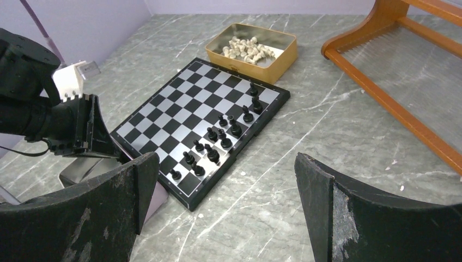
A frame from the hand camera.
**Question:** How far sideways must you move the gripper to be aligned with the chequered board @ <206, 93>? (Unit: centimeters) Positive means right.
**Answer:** -5.9

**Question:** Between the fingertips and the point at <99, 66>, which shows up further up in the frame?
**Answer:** the point at <99, 66>

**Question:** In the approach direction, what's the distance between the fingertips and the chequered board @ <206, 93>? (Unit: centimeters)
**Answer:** 31.1

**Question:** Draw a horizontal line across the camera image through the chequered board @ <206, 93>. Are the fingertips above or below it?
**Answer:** below

